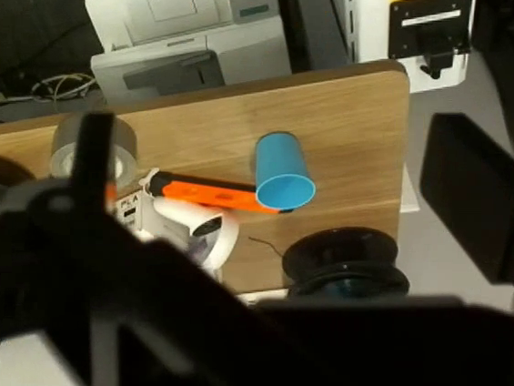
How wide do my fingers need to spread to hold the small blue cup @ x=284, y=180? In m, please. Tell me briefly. Somewhere near 0.062 metres.
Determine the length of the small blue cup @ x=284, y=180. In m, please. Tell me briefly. Estimated 0.097 metres.
